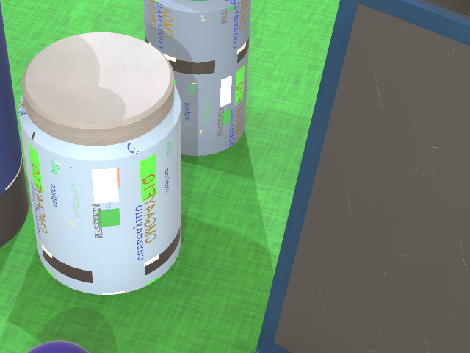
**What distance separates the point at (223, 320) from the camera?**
24.2 inches.

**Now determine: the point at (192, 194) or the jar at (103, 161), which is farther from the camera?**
The point at (192, 194).

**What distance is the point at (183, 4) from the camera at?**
24.6 inches.

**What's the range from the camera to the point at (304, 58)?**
31.1 inches.

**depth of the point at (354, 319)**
21.5 inches.

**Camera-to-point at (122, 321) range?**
24.1 inches.

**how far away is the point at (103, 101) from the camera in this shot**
21.5 inches.

